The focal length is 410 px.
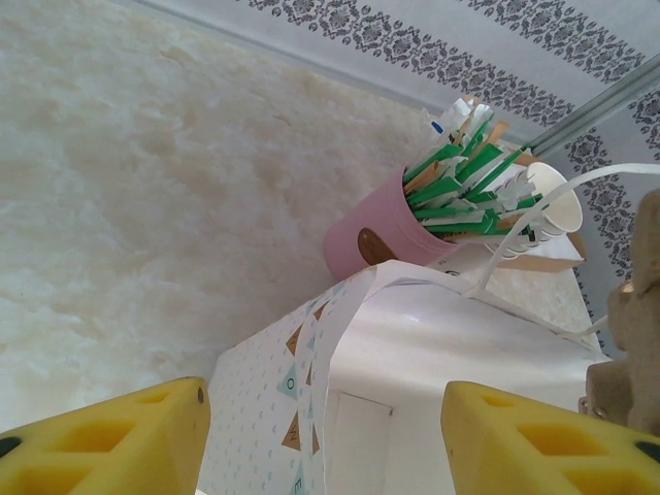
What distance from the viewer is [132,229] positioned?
405 mm

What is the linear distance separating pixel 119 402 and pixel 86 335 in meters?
0.323

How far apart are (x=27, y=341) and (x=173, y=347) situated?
0.115 meters

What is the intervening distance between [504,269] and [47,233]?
2.070 ft

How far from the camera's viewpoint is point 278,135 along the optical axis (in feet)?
1.798

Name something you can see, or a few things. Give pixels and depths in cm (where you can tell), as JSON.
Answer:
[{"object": "pink tub", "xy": [376, 232], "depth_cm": 41.9}, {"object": "white bag", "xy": [258, 413]}]

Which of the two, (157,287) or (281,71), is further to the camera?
(281,71)

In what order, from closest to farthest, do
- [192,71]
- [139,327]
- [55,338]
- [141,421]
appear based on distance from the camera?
[141,421]
[55,338]
[139,327]
[192,71]

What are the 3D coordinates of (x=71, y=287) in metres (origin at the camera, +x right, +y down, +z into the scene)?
(-0.225, 0.032, 0.359)

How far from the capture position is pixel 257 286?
44.7 cm

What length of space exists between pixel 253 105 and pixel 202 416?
0.518 metres

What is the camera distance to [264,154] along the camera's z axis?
1.718 ft

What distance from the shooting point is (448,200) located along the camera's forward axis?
0.355 meters

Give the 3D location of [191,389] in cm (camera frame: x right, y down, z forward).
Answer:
(-2.7, 2.9, 8.3)

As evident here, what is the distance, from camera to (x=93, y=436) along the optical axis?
0.235ft

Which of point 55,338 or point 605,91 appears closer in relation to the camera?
point 55,338

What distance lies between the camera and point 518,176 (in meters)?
0.458

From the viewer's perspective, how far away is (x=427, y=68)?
709 millimetres
